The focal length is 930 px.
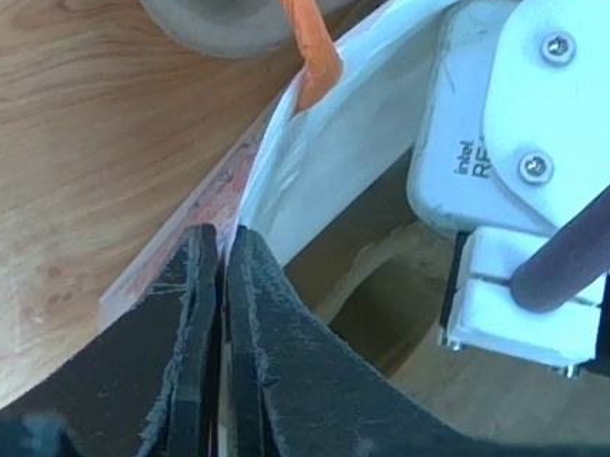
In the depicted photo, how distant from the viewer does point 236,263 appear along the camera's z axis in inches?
4.94

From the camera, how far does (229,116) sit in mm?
391

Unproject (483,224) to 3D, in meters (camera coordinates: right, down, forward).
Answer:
(0.030, -0.001, 0.160)

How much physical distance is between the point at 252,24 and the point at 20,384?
0.18m

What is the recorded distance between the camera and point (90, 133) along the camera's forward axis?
14.86 inches

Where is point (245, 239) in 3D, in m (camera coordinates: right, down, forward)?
(-0.009, 0.001, 0.133)

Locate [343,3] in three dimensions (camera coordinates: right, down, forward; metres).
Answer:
(0.014, -0.083, 0.336)

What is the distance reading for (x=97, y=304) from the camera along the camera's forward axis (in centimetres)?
38.4

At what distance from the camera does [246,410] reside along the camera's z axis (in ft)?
0.28

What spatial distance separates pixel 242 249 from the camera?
13.0cm

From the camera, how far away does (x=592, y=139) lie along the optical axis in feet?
0.50

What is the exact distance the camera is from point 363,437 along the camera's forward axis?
74 mm

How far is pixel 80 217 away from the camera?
380 millimetres
